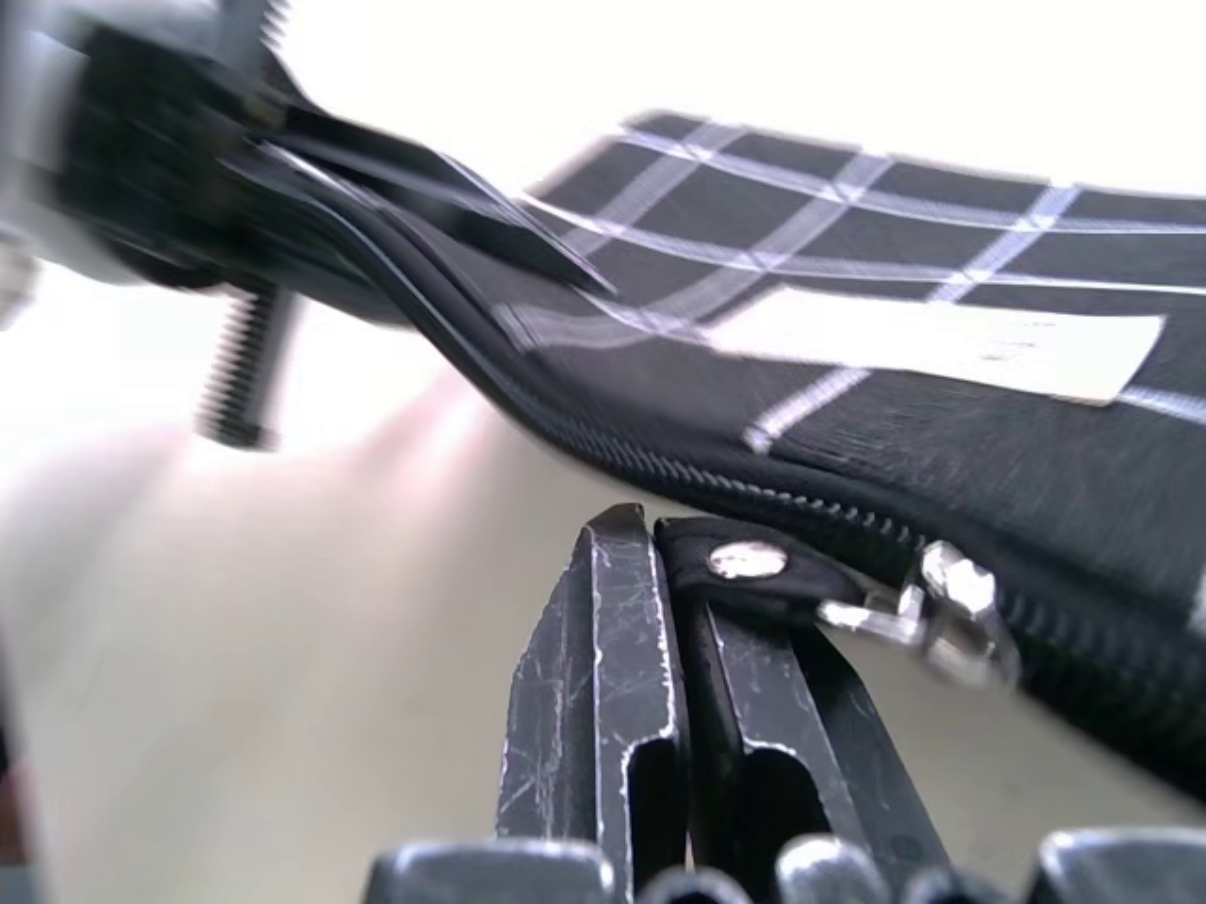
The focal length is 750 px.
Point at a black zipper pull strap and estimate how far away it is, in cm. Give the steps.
Location: (750, 562)
Endpoints: (659, 546), (863, 600)
Apparent size = √((863 − 659)² + (600 − 546)²) = 211 px
Physical size ≈ 2.1 cm
Depth = focal length × physical size / apparent size = 750 × 2.1 / 211 = 7.5 cm
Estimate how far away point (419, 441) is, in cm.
20.4
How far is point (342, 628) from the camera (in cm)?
19.4
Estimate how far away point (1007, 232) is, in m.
0.13
